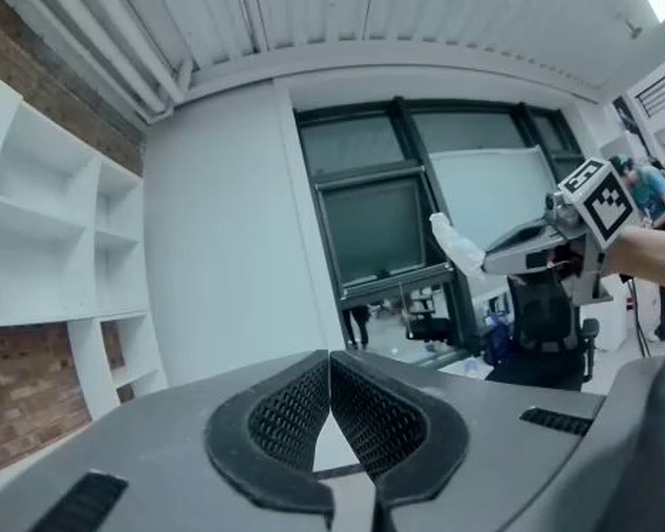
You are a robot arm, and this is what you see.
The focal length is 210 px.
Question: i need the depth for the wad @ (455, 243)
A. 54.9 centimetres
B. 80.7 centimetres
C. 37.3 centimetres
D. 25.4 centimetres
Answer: D

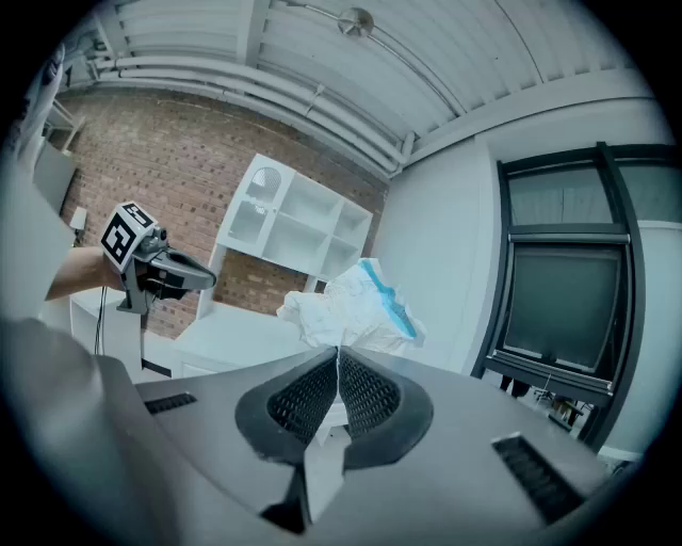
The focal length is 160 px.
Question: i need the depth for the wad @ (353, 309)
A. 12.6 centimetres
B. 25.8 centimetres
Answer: A

